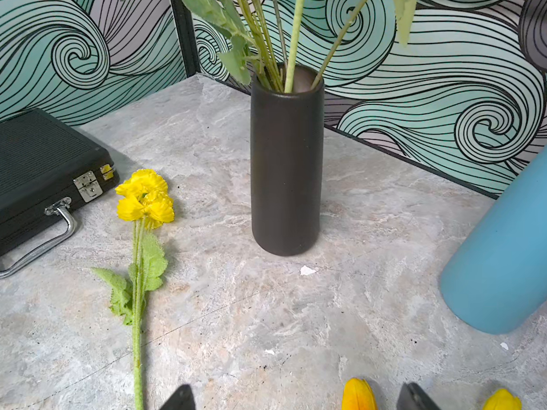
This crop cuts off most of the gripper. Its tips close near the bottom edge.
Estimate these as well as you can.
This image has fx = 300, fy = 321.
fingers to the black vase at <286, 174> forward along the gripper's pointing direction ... 0.26 metres.
